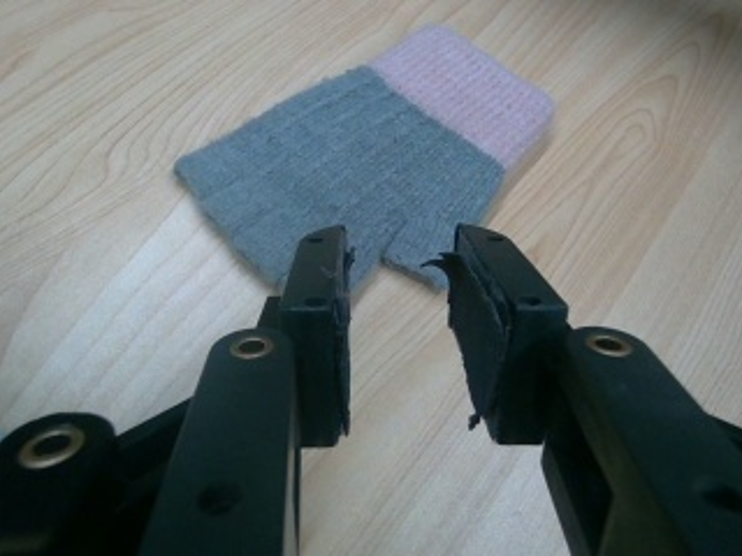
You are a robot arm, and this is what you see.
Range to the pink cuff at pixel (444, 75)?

23.0 centimeters.

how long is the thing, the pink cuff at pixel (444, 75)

7.7 centimeters.

